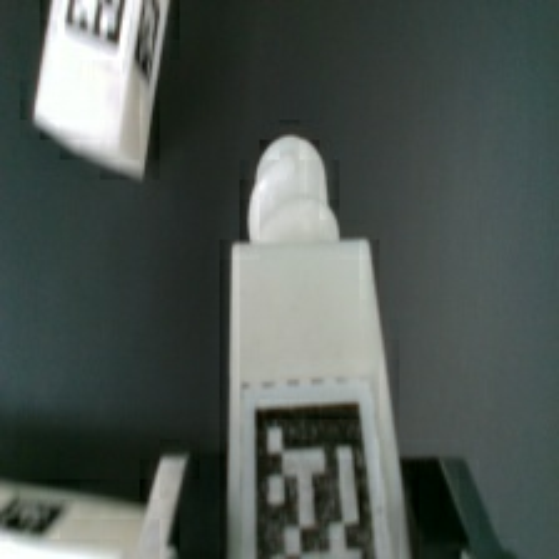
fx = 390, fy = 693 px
Query: is the spot at pixel x=101, y=126 nearer to camera compared to the spot at pixel x=91, y=507
a. Yes
b. No
Result: a
Query: In this photo, does the spot at pixel x=532, y=393 lie less than 370 millimetres from the point the shot was taken from?
a. No
b. Yes
Result: b
Query: What distance separates the spot at pixel x=507, y=121 from the camera?
a. 328 millimetres
b. 180 millimetres
c. 98 millimetres
Result: b
Query: What's the camera depth reading for the spot at pixel x=173, y=228?
a. 67 millimetres
b. 272 millimetres
c. 170 millimetres
d. 106 millimetres
Result: c
Query: How far does the spot at pixel x=410, y=205 lie from the point of view of this shot?
a. 177 millimetres
b. 277 millimetres
Result: a
